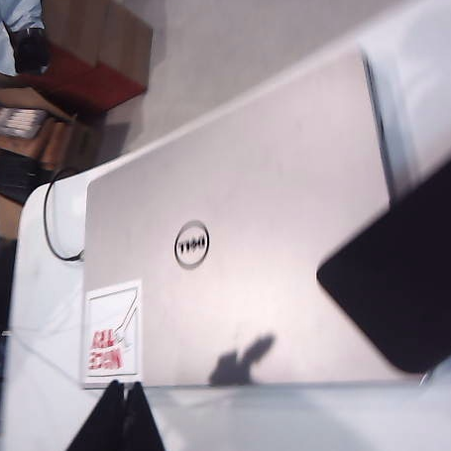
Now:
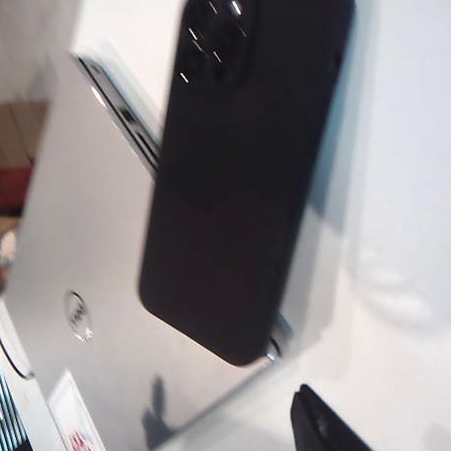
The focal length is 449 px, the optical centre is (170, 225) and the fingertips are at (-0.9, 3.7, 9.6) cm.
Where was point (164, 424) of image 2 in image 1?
[247, 373]
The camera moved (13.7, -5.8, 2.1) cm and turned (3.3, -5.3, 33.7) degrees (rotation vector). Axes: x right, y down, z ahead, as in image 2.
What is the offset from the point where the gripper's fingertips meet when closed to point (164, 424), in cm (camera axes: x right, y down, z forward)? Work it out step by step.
Same point in image 1: (247, 373)
Lens distortion: small
Corrected for the turn = (247, 373) rotated by (-3.3, 5.3, -33.7) degrees = (371, 322)
Disparity in x = 371 - 164 = 207 px
Pixels from centre = 371 - 170 = 201 px
Depth = (focal length * move right - pixels from centre * move ahead) / disparity = (449 * 13.7 - 201 * 2.1) / 207 = (6151.3 - 422.1) / 207 = 5729.2 / 207 = 27.7 cm
Right of the camera = (x - centre x) * depth / focal length = (164 - 170) * 27.7 / 449 = -0.4 cm
Down from the camera = (y - centre y) * depth / focal length = (424 - 225) * 27.7 / 449 = 12.3 cm
From the fingertips = (right, down, depth) - fingertips = (-0.4, 12.3, 27.7) - (-0.9, 3.7, 9.6) = (0.5, 8.6, 18.1) cm
Would the fingertips close on that exact spot? no
